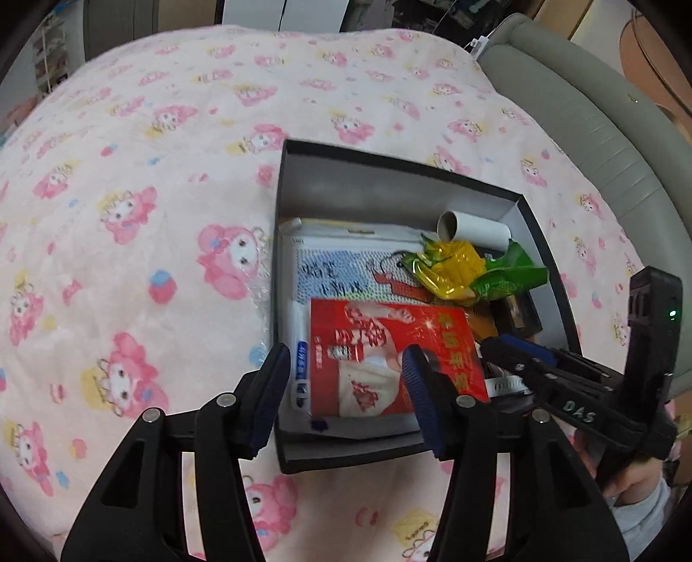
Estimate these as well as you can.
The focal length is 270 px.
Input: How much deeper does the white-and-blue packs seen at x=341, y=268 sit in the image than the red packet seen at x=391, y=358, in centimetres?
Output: That's about 6.0 cm.
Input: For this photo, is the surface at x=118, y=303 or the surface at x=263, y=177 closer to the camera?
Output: That's the surface at x=118, y=303.
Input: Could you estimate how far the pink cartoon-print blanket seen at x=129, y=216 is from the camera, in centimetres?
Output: The camera is 22.5 cm from the pink cartoon-print blanket seen at x=129, y=216.
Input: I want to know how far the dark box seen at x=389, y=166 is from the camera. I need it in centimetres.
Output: Somewhere near 23.3 cm.
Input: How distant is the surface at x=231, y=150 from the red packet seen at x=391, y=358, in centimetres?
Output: Straight line: 32.3 cm.
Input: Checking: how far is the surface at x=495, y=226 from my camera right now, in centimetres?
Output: Looks like 29.5 cm.
